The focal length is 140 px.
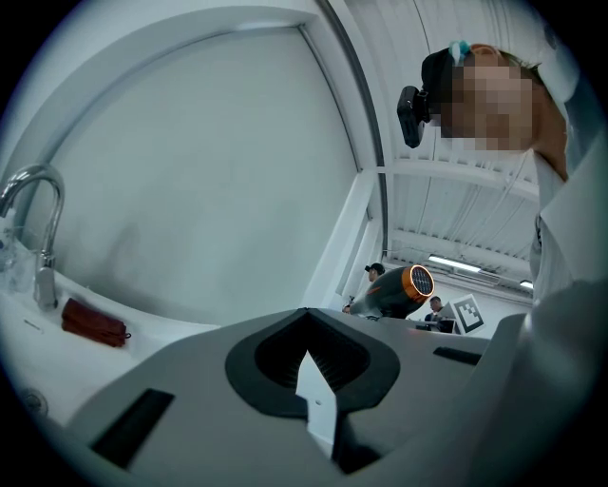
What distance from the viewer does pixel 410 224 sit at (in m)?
2.52

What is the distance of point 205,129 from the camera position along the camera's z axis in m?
0.38

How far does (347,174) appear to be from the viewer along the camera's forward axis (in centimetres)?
144.9

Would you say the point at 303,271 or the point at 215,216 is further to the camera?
the point at 303,271

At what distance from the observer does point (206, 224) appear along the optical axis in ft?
1.57

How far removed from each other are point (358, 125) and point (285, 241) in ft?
4.70

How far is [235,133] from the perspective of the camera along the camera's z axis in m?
0.47

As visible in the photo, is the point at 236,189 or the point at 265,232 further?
the point at 265,232

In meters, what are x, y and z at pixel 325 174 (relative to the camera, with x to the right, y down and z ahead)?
(0.165, -0.547, 1.099)

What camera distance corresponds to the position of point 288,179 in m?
0.78

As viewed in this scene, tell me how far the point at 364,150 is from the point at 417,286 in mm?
1787

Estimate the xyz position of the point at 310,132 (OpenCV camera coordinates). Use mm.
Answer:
(33, -748, 842)

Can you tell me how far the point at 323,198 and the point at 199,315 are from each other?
1.12 meters

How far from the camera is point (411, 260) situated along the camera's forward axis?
11.844 feet

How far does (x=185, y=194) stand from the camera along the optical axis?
0.39 m

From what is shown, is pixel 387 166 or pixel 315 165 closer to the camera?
pixel 315 165

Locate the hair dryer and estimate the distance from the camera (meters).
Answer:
(400, 291), 0.194 meters

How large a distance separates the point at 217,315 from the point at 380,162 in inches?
89.96
